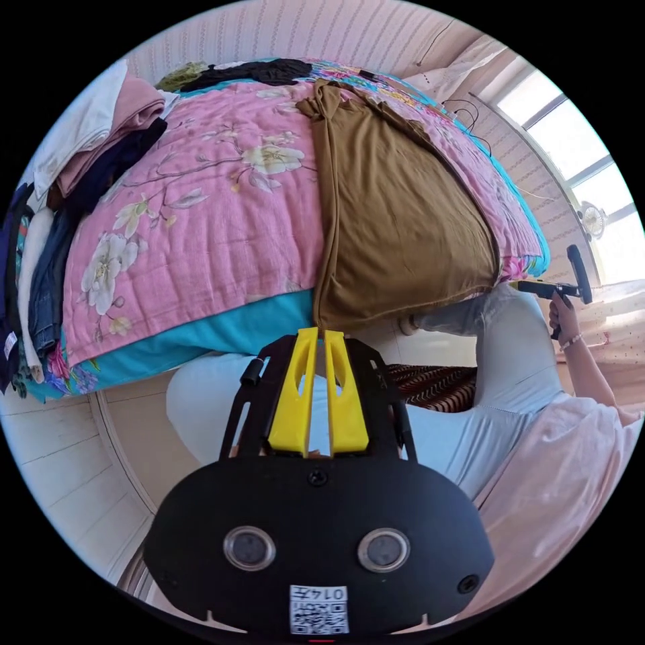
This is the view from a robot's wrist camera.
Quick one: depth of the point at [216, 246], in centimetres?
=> That's 17.5cm.
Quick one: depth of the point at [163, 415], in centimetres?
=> That's 61.8cm.
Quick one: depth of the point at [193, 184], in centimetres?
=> That's 16.9cm.
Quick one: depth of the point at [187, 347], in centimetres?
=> That's 19.5cm.
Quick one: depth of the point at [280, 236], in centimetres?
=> That's 19.4cm.
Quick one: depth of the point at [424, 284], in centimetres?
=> That's 25.2cm.
